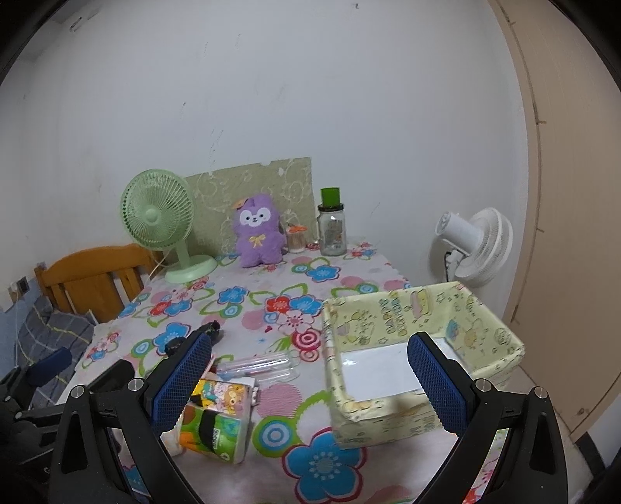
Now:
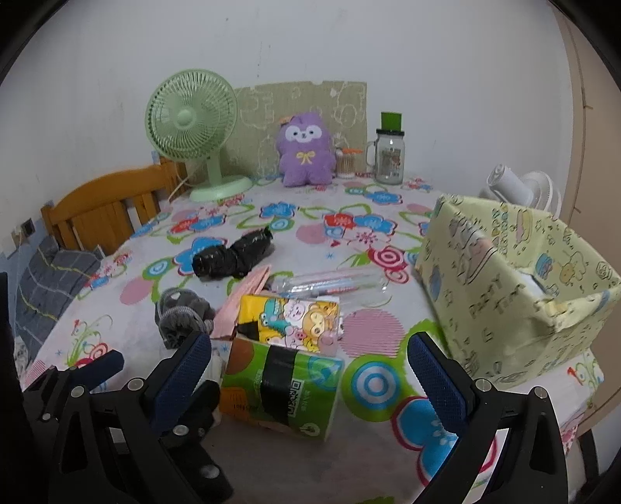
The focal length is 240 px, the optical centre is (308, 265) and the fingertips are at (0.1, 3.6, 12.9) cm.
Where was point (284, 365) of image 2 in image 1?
[210, 420]
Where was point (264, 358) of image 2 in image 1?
[200, 416]
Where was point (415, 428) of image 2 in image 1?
[297, 464]
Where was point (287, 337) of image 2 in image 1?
[217, 405]
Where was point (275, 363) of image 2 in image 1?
[206, 419]
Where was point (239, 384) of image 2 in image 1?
[188, 430]
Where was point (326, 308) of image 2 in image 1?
[237, 388]
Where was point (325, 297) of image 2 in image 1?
[245, 378]
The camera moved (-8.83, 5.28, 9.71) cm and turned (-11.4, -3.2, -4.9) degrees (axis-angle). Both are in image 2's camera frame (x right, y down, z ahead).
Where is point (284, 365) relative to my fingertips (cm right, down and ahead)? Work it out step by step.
Match in image 1: (210, 420)
Lens distortion: too large to triangulate
Depth ≈ 13.1 cm
Right of the camera ≈ -1.4 cm
Down from the camera ≈ 5.8 cm
From the fingertips = (right, down, depth) - fingertips = (-1.4, 5.8, 13.1) - (0.1, 3.6, 12.9) = (-1.5, 2.2, 0.2) cm
Is that point where the fingertips would close? no
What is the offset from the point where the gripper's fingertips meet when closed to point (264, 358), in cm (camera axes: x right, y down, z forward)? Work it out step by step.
Match in image 1: (200, 416)
Lens distortion: too large to triangulate
Depth ≈ 13.6 cm
Right of the camera ≈ -2.7 cm
Down from the camera ≈ 5.6 cm
From the fingertips = (right, down, depth) - fingertips = (-2.7, 5.6, 13.6) - (0.1, 3.6, 12.9) = (-2.8, 2.0, 0.7) cm
Is that point where the fingertips would close? no
